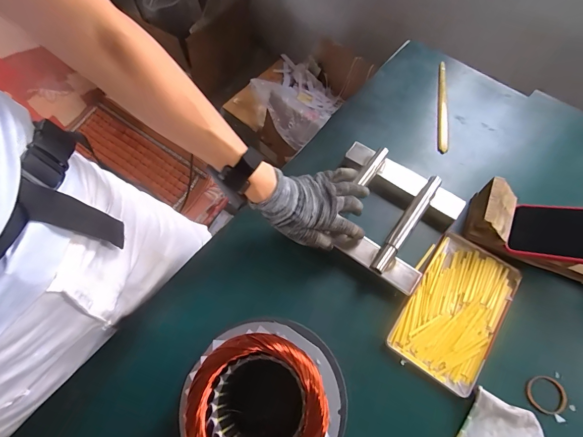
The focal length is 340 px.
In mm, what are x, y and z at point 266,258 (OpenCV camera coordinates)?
(-36, 58, 490)

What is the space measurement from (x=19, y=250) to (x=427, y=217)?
1.646 ft

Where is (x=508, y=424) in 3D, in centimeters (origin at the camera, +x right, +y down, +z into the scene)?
(26.1, 24.7, 40.2)

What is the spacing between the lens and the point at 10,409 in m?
0.385

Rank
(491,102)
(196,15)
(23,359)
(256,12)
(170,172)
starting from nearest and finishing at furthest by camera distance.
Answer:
(23,359)
(491,102)
(170,172)
(196,15)
(256,12)

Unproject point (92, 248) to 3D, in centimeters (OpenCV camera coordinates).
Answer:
(-21.7, 3.3, 36.7)

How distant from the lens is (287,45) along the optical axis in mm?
1532

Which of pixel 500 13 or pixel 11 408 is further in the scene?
pixel 500 13

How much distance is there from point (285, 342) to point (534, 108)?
62.0cm

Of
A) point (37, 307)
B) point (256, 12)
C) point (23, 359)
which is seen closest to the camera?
point (37, 307)

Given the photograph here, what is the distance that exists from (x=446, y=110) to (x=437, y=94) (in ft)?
0.176

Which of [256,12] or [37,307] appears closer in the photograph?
[37,307]

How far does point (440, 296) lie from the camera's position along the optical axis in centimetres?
47.1

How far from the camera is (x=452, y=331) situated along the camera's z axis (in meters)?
0.451

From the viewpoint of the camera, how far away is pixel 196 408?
0.301m

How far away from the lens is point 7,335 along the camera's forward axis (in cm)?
31.0

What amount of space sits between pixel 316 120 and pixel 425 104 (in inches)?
16.23

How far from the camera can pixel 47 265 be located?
30.6cm

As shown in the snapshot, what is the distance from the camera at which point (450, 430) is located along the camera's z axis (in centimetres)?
40.5

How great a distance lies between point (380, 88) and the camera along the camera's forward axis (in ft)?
2.094

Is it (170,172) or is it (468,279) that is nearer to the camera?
(468,279)

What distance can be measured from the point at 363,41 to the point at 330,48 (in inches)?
11.20

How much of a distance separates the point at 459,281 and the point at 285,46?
1.400 metres
